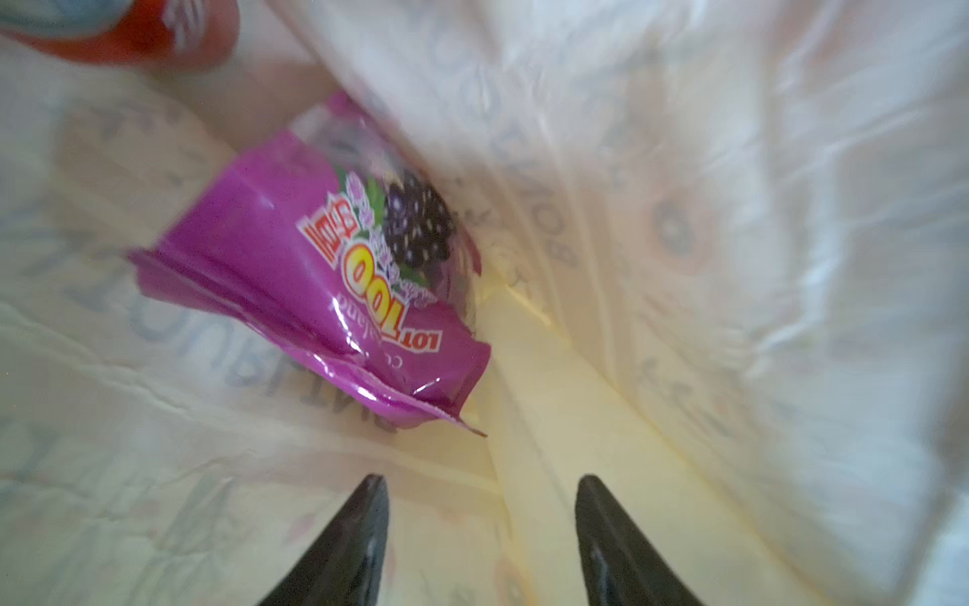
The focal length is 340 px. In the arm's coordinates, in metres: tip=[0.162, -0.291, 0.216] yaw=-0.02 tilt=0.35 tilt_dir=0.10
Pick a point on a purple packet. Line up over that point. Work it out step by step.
Purple packet: pixel (321, 247)
Going straight down, the gripper lands at: (425, 353)
Offset right in the picture ≈ -0.035 m
Offset up in the picture ≈ 0.052 m
Picture right, in the arm's axes = (cos(yaw), sin(yaw)) = (cos(-0.02), sin(-0.02)) = (1.000, -0.020)
Picture up, in the arm's axes = (-sin(yaw), cos(yaw)) = (0.020, 1.000)
Move = offset right · picture right + offset up · picture up = -0.035 · (1.000, -0.020) + 0.052 · (0.020, 1.000) = (-0.034, 0.053) m
Goal = tip + move = (0.162, -0.291) + (-0.034, 0.053) = (0.128, -0.238) m
Distance to move = √((-0.034)² + 0.053²) = 0.063 m
Already lined up (within 0.02 m)? 0.063 ≥ 0.02, so no
